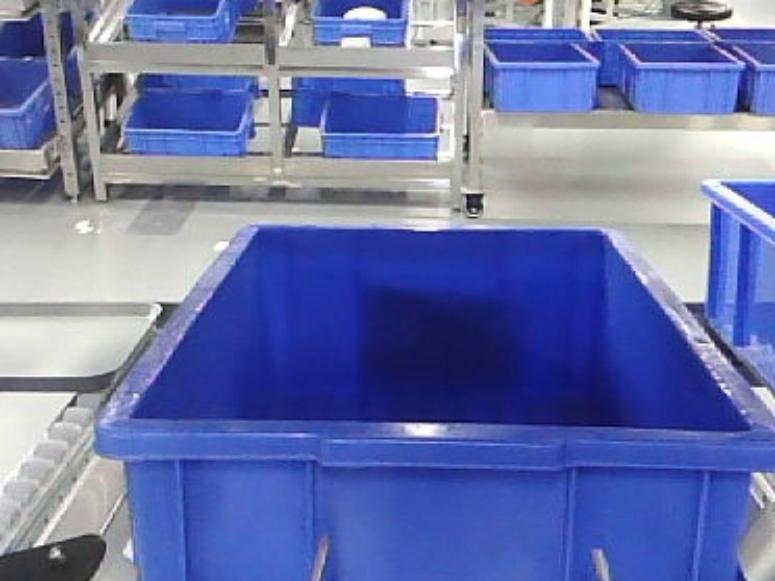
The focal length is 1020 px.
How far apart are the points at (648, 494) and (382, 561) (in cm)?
14.6
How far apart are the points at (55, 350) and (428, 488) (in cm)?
70.2
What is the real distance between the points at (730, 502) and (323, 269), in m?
0.516
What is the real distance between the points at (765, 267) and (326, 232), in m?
0.435
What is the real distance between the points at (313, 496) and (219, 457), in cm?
5.6
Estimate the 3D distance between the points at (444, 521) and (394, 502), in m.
0.028
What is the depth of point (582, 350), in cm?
97.8
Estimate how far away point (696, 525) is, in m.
0.538
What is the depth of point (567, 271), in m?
0.957
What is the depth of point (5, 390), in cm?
101.6
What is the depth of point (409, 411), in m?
0.982
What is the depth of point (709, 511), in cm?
53.4
